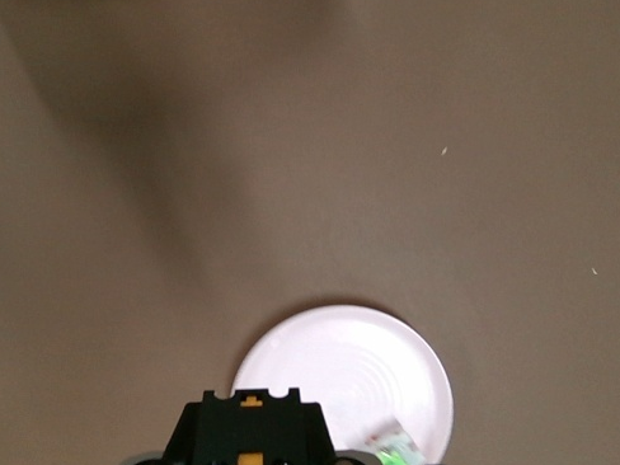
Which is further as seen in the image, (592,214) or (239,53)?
(592,214)

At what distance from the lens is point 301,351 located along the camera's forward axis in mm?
396

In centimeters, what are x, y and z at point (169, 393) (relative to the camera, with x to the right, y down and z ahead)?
(-11.8, 13.5, 40.3)

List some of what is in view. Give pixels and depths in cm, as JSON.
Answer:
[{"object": "pink plate", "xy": [353, 370], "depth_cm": 40.4}]

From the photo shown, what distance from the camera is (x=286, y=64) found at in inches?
15.30

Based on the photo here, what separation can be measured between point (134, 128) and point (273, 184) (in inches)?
4.67

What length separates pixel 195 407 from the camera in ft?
0.493

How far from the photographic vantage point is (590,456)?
1.421 feet

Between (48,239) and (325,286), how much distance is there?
0.228 meters

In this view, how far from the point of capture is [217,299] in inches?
15.72

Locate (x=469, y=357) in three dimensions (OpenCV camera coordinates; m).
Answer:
(0.134, 0.106, 0.418)

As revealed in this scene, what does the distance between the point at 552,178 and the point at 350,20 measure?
207mm

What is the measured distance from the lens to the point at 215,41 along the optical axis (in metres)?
0.383

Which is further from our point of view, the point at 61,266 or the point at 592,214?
the point at 592,214

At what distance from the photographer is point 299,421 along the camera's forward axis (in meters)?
0.129

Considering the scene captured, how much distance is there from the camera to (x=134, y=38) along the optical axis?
0.379 metres

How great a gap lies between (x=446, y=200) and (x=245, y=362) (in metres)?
0.209
